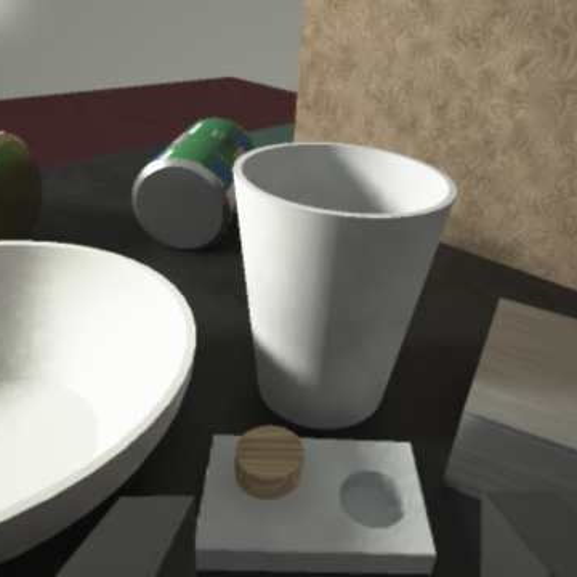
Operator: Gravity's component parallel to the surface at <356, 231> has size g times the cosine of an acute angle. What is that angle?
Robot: 7 degrees
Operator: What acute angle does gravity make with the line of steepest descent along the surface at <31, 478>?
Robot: 90 degrees
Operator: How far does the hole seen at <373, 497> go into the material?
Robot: 0.9 centimeters
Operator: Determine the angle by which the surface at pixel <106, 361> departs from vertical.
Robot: 49 degrees
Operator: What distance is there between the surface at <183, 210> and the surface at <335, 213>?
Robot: 20.6 centimeters
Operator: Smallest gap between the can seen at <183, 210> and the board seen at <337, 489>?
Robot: 17.6 centimeters
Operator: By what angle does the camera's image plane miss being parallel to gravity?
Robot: 30 degrees
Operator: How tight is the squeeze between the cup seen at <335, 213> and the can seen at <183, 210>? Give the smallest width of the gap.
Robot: 10.6 centimeters
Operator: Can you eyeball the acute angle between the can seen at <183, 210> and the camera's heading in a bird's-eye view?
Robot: 4 degrees
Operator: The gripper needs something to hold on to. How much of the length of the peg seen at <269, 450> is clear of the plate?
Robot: 1.1 centimeters
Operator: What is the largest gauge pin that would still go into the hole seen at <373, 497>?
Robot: 2.5 centimeters
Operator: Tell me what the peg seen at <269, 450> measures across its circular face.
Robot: 2.5 centimeters
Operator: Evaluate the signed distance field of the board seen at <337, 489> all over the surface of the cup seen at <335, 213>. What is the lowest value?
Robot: 1.5 centimeters
